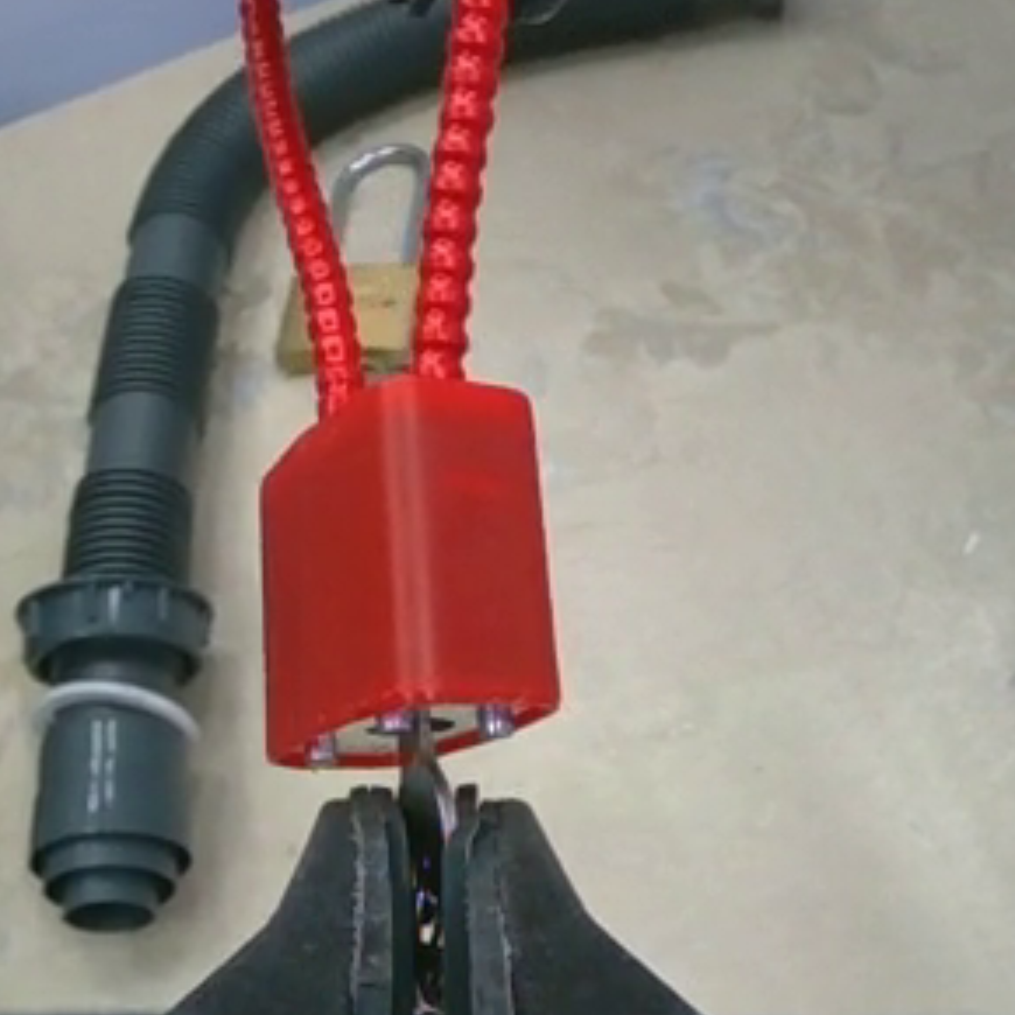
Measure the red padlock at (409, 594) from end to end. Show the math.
Actual size ≈ 3.1 cm
Edges: (403, 376), (413, 715)
Apparent size = sqrt((413 - 403)^2 + (715 - 376)^2) = 339 px
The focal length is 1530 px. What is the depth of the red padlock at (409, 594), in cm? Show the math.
Depth = focal length * actual size / apparent size = 1530 * 3.1 / 339 = 14.0 cm
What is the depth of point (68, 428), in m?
0.65
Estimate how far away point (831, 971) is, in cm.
45.2
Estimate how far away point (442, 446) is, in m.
0.14
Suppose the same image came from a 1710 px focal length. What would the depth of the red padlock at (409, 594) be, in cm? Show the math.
Depth = focal length * actual size / apparent size = 1710 * 3.1 / 339 = 15.6 cm
